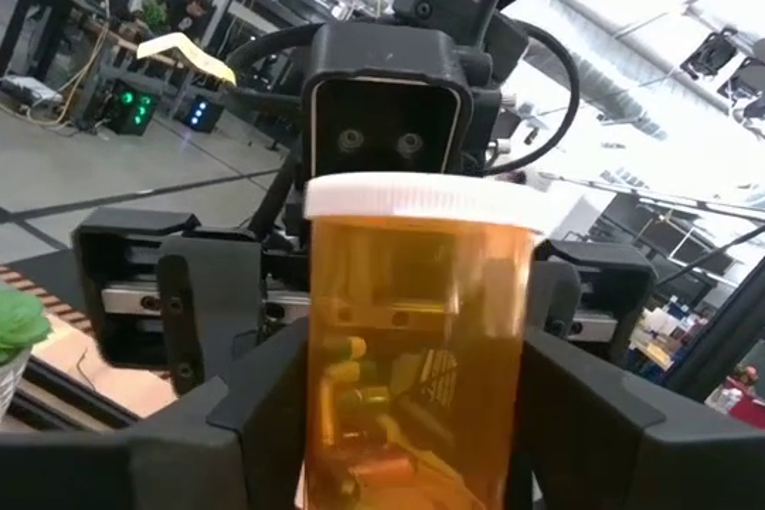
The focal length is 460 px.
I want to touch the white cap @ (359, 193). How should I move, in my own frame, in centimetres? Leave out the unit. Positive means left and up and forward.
(1.1, 3.9, -1.9)
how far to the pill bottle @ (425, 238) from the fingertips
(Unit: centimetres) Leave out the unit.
3.9
